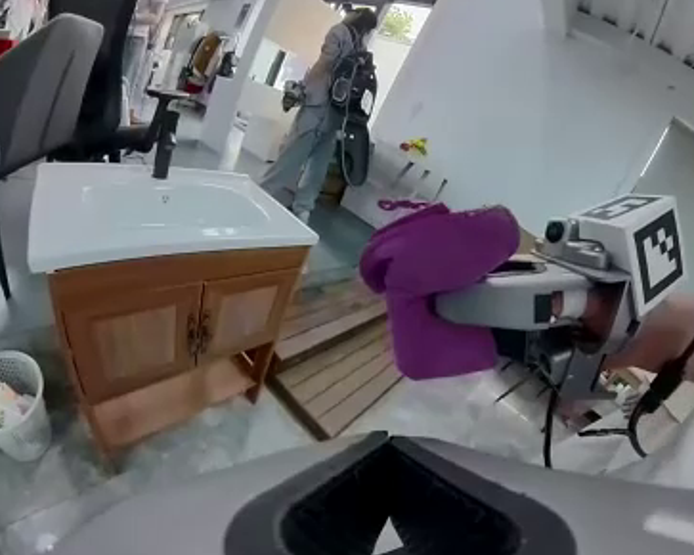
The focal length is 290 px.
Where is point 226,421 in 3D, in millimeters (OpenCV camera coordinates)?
(-502, 576, 1065)

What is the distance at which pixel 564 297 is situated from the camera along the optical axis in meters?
0.157

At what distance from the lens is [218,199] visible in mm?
835

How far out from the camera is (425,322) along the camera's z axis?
0.190 m

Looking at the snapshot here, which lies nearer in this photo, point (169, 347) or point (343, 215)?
point (169, 347)

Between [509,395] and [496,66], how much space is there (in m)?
2.939

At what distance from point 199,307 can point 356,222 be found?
232.0 centimetres

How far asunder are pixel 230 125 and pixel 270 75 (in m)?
0.727

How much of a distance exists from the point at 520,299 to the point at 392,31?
434.6cm

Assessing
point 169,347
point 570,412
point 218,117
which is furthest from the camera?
point 218,117

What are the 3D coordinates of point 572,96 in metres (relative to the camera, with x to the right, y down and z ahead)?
(1.884, -1.620, 1.826)

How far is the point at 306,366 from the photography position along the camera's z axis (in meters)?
1.351

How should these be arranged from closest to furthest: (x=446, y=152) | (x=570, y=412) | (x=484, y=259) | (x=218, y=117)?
(x=484, y=259)
(x=570, y=412)
(x=446, y=152)
(x=218, y=117)

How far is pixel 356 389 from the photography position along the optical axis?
52.93 inches

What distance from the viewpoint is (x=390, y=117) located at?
281.4cm

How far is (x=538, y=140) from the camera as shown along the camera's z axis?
6.813 feet

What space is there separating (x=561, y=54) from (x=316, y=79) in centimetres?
217.4

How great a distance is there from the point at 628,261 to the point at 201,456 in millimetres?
1254

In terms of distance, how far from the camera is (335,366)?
142.5cm

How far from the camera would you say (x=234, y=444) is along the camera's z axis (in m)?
1.001

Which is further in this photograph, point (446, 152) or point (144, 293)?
point (446, 152)

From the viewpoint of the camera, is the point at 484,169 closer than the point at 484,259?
No

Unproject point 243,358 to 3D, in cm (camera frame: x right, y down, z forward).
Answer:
(-42.9, 32.8, 114.0)
